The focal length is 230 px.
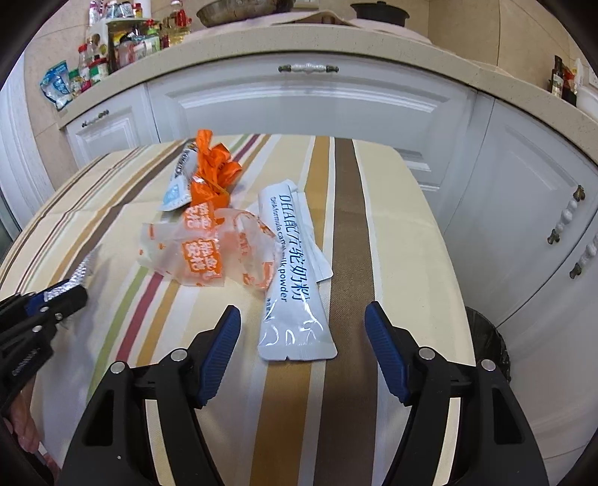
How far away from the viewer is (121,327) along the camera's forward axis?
0.405 feet

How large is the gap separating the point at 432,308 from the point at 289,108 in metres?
0.47

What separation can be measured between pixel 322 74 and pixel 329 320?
465 millimetres

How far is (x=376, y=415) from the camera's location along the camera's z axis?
9.4 centimetres

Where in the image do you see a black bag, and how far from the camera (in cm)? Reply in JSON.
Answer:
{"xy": [490, 337], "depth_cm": 33.3}

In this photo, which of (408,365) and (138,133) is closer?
(408,365)

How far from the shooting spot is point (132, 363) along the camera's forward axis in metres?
0.11

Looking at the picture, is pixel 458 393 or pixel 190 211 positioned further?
pixel 190 211

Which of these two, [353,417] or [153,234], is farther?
[153,234]

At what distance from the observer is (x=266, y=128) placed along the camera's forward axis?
18.12 inches

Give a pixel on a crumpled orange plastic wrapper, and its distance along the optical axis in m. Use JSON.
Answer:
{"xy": [213, 176], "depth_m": 0.187}

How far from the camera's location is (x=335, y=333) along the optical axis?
5.06 inches

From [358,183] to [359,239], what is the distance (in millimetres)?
91

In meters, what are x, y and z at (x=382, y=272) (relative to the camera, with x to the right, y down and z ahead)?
(0.059, 0.016, 0.159)

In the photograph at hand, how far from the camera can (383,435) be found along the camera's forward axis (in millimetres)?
85

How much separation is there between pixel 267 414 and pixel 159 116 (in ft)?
2.04

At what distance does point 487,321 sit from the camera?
0.34 metres

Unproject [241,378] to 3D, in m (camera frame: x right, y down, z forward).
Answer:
(-0.033, 0.070, 0.110)

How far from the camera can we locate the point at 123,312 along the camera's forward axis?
0.13m
